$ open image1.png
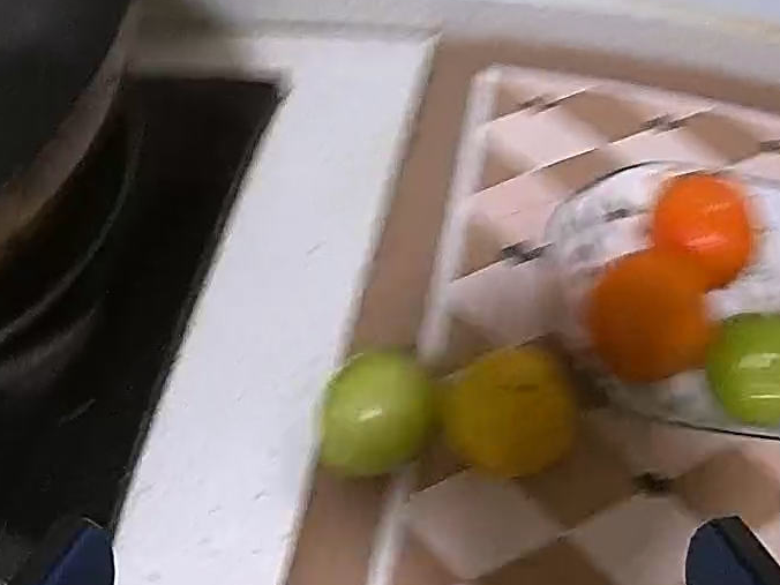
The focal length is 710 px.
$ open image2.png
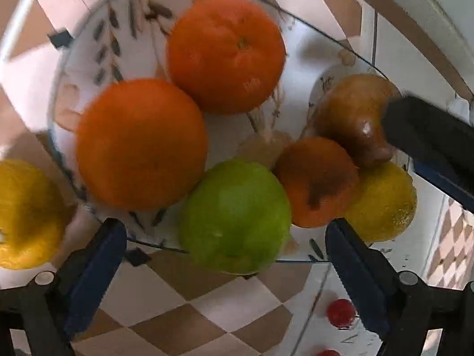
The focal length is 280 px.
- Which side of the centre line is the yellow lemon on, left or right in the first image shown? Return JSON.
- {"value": "right"}
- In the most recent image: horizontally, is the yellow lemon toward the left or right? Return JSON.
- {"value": "left"}
